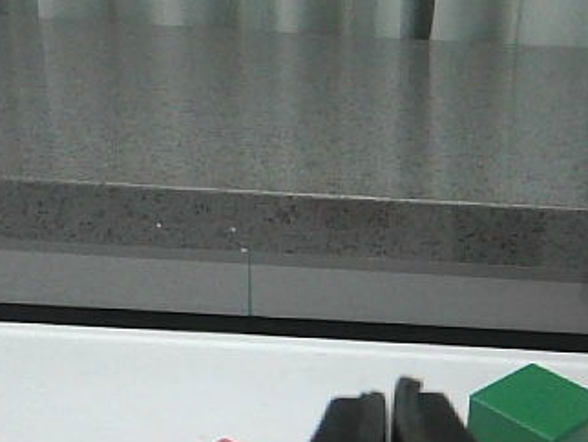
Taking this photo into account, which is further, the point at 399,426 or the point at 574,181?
the point at 574,181

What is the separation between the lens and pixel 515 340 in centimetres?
56.1

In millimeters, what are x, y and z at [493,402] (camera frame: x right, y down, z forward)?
(92, 84, 403)

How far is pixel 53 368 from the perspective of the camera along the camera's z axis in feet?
1.766

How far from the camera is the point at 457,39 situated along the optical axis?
1.137 m

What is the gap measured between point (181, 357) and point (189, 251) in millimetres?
64

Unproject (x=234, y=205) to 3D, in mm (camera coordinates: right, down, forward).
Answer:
(-35, -9, 541)

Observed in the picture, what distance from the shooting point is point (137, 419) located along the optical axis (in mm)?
486

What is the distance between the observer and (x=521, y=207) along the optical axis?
1.689 feet

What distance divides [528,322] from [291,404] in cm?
16.5

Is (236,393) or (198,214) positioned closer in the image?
(236,393)

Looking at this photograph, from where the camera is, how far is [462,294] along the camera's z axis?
554 mm

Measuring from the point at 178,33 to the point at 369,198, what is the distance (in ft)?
2.118

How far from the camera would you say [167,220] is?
1.807 ft

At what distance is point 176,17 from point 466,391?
78.2 cm

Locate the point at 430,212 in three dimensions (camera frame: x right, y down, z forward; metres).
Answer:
(0.080, -0.005, 0.524)

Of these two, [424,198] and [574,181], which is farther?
[574,181]

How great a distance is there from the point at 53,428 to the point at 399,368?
195 mm

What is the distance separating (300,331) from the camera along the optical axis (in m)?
0.582

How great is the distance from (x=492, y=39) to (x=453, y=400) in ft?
2.457

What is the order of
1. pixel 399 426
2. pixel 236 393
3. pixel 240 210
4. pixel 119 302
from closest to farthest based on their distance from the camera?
pixel 399 426, pixel 236 393, pixel 240 210, pixel 119 302

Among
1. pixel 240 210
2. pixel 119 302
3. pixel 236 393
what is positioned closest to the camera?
pixel 236 393

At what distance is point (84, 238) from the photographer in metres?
0.564
